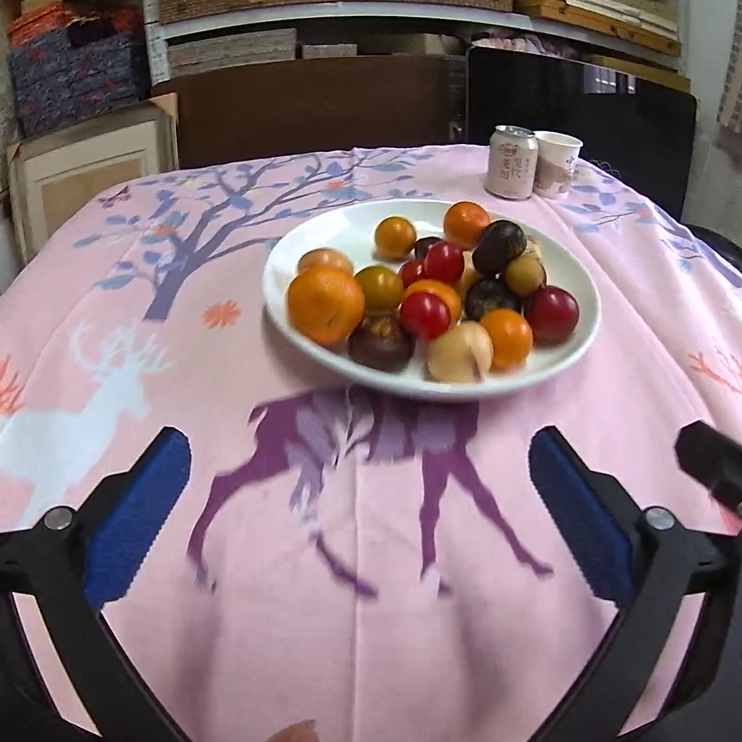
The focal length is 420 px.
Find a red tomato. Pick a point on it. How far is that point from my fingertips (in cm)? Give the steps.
Where the fingertips would meet: pixel (358, 425), depth ≈ 13.1 cm
Red tomato: pixel (422, 315), depth ≈ 24.5 cm
Ahead = object depth - fingertip depth = 24.5 - 13.1 = 11.4 cm
Right of the fingertips ≈ 3.8 cm
Down from the fingertips ≈ -3.6 cm
Straight-line distance = sqrt(ahead^2 + right^2 + down^2) = sqrt(11.4^2 + 3.8^2 + (-3.6)^2) = 12.5 cm
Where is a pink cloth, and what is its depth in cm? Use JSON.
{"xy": [396, 591], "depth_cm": 15.9}
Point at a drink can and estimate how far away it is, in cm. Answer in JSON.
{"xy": [512, 151], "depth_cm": 46.9}
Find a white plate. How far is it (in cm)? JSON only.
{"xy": [348, 230], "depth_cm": 38.4}
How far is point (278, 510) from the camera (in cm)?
19.4
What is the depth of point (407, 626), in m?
0.144
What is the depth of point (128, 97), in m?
1.060
